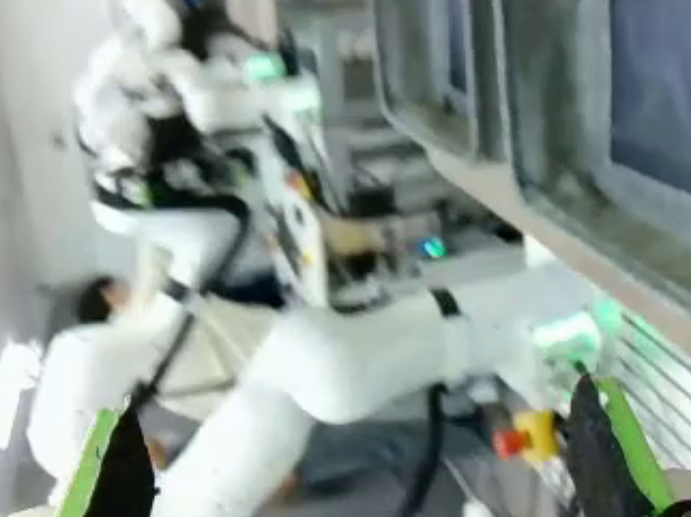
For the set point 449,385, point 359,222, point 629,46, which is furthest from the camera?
point 359,222

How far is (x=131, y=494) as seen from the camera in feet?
0.441

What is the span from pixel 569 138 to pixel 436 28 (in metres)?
0.336

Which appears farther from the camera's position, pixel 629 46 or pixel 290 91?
pixel 290 91

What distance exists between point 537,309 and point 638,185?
39.5 cm

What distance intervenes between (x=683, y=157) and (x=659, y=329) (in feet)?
0.477

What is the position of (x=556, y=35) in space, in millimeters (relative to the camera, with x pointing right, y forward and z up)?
(166, 580, 172)

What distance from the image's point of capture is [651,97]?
524mm

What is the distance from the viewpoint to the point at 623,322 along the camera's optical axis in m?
0.885

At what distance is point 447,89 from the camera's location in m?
0.901

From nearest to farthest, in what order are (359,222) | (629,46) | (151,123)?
(629,46) → (151,123) → (359,222)

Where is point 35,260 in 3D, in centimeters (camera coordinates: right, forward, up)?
(-240.8, 578.6, -4.1)

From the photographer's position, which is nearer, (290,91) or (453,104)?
(453,104)

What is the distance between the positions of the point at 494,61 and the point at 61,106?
18.261 ft

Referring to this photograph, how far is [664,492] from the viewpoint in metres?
0.104

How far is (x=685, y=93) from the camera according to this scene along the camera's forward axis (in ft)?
1.587

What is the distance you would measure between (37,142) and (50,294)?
3.919 ft

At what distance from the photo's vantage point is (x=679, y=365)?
78.9 cm

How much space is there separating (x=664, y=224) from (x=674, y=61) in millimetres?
118

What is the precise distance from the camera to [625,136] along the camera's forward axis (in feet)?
1.854

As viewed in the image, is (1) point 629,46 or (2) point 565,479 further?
(2) point 565,479

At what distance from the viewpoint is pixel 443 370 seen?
932 mm

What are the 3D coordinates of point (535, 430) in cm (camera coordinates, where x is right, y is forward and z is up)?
(26.9, 107.9, -24.6)
